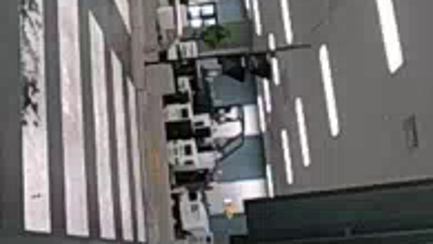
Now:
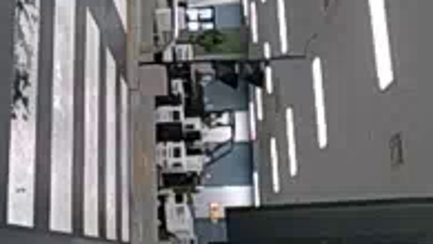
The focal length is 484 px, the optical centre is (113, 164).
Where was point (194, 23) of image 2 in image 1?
[196, 19]
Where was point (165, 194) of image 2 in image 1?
[178, 192]
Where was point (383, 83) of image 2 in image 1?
[392, 65]
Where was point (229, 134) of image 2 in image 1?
[239, 128]
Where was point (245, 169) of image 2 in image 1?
[257, 163]
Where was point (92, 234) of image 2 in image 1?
[109, 236]
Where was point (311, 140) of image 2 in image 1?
[323, 129]
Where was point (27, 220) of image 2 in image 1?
[45, 226]
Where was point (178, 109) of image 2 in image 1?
[186, 107]
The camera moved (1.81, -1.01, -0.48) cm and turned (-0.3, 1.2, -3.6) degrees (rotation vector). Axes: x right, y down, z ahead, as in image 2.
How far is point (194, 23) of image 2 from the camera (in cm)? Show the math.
Same point in image 1: (196, 19)
Lens distortion: small
With the camera's turn undone = (196, 19) rotated by (0.3, -1.2, 3.6) degrees = (195, 22)
Parallax in x = 195 − 194 = 1 px, too small to triangulate
Depth by eye ≈ 776.1 cm
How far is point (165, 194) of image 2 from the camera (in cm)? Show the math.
Same point in image 1: (178, 192)
Lens distortion: small
With the camera's turn undone = (178, 192) rotated by (0.3, -1.2, 3.6) degrees = (166, 193)
Parallax in x = 166 − 165 = 1 px, too small to triangulate
Depth by eye ≈ 805.8 cm
